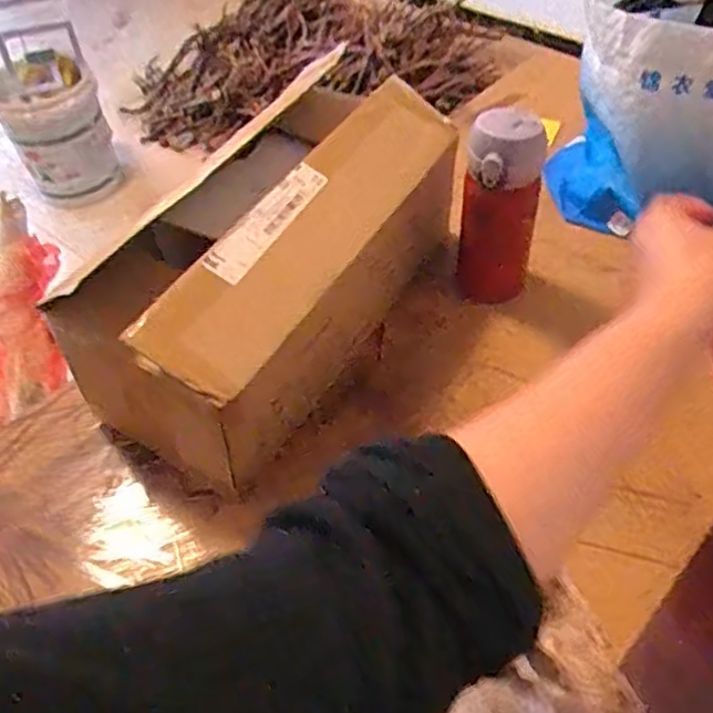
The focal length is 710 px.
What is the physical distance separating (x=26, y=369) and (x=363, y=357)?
86.9 centimetres

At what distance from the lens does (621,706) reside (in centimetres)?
41.2

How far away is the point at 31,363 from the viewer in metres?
1.251

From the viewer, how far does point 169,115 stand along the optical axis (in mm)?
2431

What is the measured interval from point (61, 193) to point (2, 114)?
0.283 meters

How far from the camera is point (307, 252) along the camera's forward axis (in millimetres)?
551

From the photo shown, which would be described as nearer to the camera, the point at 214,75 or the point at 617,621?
the point at 617,621

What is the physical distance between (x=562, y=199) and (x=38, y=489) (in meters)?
0.578

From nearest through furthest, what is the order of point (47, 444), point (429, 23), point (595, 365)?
point (595, 365) < point (47, 444) < point (429, 23)

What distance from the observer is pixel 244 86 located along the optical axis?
8.202 ft

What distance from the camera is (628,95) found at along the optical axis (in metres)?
0.616

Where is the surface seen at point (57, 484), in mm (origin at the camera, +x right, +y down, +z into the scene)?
(-244, 104, 580)

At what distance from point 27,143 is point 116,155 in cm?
38.5

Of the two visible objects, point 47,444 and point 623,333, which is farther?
point 47,444

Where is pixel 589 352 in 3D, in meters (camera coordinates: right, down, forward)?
(0.118, -0.002, 0.356)

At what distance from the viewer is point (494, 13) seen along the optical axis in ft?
7.628

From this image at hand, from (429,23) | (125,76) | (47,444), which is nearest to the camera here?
(47,444)

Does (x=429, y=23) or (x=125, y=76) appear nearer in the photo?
(x=429, y=23)

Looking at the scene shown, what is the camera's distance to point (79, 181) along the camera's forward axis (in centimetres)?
227.7

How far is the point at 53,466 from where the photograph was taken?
587mm

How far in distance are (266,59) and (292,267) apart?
2377mm

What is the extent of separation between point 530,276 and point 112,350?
0.381 m

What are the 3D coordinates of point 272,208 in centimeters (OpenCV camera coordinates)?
(-6.4, -11.4, 54.8)
